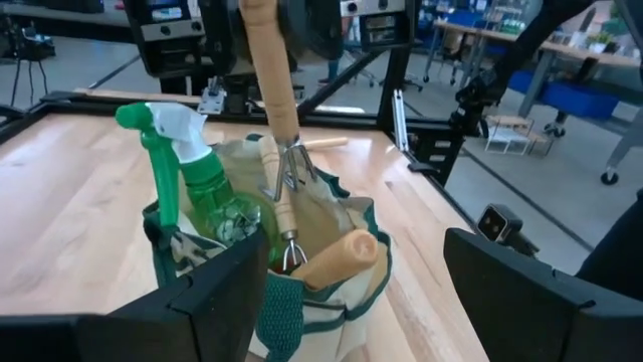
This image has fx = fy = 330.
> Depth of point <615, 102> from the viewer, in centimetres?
309.8
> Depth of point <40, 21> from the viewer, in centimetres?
87.5
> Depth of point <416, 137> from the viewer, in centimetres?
84.8
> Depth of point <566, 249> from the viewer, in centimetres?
201.2
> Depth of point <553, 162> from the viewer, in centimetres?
330.9
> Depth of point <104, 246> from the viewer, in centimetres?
36.0
